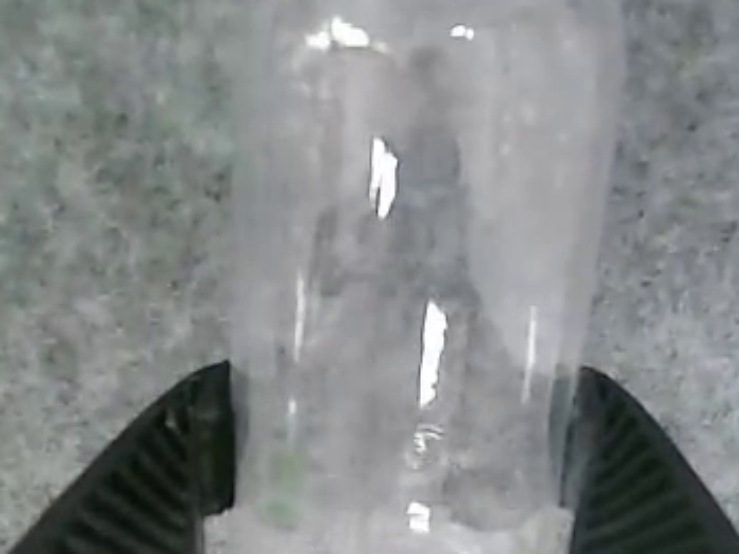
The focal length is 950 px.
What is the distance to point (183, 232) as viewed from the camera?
0.461ft

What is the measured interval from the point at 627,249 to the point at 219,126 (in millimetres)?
65

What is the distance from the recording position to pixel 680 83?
139 mm

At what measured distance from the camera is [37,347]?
0.475ft

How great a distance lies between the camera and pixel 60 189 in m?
0.137

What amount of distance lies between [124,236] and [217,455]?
0.126 feet

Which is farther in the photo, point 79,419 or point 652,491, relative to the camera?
point 79,419

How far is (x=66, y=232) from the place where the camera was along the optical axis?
13.9 cm

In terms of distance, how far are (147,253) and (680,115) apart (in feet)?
0.267

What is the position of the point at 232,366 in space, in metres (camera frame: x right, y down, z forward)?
(-0.018, 0.012, 0.131)

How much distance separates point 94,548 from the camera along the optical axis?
9.8 cm

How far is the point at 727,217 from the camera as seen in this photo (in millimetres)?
147

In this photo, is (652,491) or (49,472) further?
(49,472)

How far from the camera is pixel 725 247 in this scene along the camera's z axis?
0.149 m

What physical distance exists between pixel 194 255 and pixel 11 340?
29mm

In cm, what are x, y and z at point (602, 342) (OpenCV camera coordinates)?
(3.8, 1.1, 15.3)

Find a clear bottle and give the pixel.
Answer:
(419,226)
